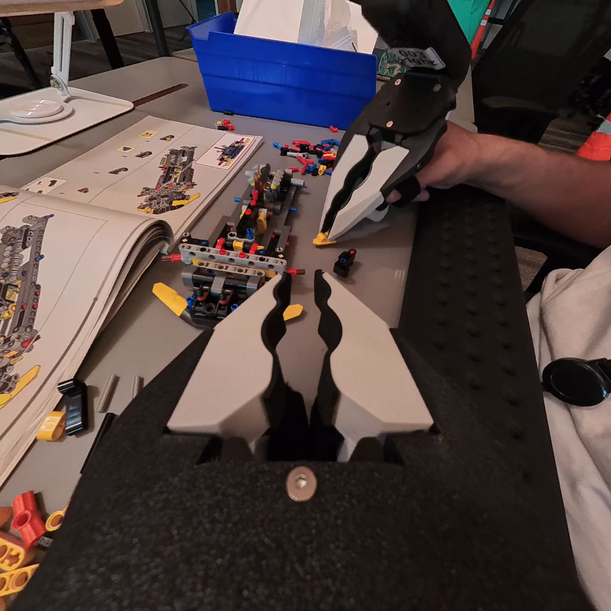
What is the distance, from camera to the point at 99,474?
0.178 ft

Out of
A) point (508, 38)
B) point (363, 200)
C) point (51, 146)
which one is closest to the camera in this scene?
point (363, 200)

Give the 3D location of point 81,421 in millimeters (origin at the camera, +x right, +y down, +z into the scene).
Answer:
(-131, 68, 150)

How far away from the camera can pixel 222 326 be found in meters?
0.097

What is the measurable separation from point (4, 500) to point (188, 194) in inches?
11.09

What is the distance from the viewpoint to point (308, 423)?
0.543 feet

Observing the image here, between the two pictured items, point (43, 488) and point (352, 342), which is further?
point (43, 488)

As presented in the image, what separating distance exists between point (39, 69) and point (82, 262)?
352.6 centimetres

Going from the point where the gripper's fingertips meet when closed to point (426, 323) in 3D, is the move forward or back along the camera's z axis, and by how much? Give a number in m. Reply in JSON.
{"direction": "forward", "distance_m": 0.044}

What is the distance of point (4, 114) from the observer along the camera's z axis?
368 mm

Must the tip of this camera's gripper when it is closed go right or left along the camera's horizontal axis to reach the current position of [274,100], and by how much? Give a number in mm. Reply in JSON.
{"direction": "left", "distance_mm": 52}

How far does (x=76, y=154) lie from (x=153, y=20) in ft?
1.732

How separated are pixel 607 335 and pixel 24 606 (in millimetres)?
301

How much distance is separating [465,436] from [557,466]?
0.186 m

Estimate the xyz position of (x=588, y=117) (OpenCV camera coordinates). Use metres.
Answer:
(3.368, -2.233, 3.046)

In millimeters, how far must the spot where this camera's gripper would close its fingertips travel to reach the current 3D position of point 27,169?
393

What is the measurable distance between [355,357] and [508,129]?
1.116 m

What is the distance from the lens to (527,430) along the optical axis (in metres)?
0.155

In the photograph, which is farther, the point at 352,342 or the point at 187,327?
the point at 187,327

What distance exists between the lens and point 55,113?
14.98 inches

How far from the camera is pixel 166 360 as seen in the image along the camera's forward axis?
18.3 cm

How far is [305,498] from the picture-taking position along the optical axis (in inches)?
2.00

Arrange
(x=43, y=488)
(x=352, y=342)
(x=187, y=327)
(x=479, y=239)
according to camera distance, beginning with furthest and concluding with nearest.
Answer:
(x=479, y=239) → (x=187, y=327) → (x=43, y=488) → (x=352, y=342)

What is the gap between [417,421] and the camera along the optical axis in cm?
6.5

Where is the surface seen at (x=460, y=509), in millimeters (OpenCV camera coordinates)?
(28, 37, 46)

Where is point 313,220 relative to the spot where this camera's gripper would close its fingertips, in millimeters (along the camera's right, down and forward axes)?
(9, -83, 142)

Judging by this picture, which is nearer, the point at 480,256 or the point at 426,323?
the point at 426,323
